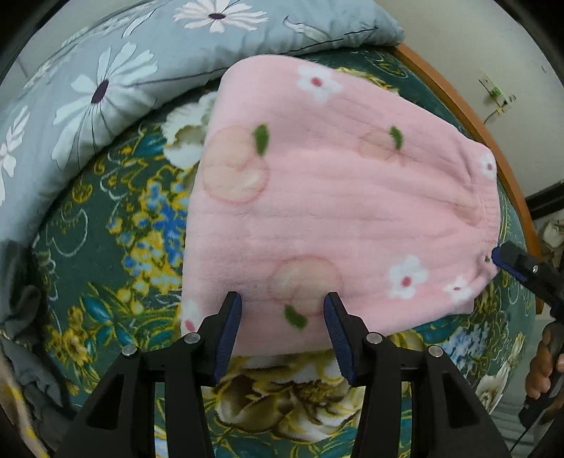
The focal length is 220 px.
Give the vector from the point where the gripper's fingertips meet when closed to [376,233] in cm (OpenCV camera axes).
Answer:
(6.7, -4.0, 1.0)

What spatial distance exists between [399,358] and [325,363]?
0.131m

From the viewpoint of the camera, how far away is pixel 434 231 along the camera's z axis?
0.505 feet

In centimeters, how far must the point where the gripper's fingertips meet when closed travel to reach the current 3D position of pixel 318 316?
2.9

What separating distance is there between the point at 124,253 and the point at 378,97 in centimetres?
26.9

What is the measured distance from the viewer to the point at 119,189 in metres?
0.181

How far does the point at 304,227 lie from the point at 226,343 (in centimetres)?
7.8

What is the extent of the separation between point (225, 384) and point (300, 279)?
0.122 m

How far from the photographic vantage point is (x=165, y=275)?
0.172 meters

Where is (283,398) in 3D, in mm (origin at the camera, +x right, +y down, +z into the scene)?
(3, 142, 160)

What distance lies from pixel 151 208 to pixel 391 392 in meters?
0.222

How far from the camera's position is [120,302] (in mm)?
157

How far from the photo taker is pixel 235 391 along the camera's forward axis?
0.513 feet

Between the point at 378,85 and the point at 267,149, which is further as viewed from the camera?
the point at 378,85

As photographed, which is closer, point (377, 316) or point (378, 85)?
point (377, 316)

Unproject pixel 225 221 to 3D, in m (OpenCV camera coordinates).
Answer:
(-0.031, -0.011, 0.119)

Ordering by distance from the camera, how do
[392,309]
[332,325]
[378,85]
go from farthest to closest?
[378,85], [392,309], [332,325]

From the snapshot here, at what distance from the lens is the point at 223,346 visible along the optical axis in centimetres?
7.8

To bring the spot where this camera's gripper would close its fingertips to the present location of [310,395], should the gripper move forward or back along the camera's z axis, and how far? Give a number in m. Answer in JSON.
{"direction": "forward", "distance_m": 0.033}

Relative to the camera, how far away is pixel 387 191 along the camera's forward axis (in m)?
0.145

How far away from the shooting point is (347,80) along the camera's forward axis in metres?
0.137

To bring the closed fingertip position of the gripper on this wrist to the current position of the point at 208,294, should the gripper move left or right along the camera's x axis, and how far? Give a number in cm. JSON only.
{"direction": "left", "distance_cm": 4.2}

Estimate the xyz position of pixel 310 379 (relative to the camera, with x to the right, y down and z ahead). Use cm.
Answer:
(2.7, 12.5, 16.7)

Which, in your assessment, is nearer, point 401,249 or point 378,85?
point 401,249

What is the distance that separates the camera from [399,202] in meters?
0.147

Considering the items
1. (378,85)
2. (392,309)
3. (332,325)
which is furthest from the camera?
(378,85)

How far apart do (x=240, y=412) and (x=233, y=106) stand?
0.810ft
